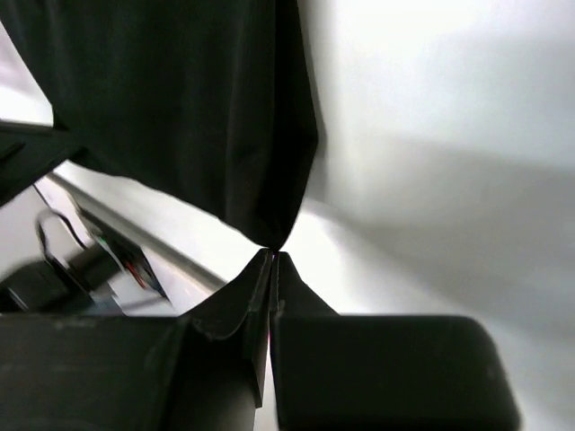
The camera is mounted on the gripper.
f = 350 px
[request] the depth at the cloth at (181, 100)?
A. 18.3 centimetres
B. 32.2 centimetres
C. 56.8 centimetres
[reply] A. 18.3 centimetres
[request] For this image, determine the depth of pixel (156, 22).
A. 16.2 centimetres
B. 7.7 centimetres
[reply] A. 16.2 centimetres
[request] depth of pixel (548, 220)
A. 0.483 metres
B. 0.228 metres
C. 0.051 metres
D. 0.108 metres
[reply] D. 0.108 metres
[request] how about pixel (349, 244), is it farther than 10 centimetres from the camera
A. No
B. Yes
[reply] B. Yes
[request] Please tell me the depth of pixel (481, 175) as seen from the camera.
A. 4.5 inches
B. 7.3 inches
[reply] A. 4.5 inches
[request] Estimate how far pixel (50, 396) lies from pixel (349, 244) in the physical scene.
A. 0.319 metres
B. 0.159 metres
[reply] B. 0.159 metres
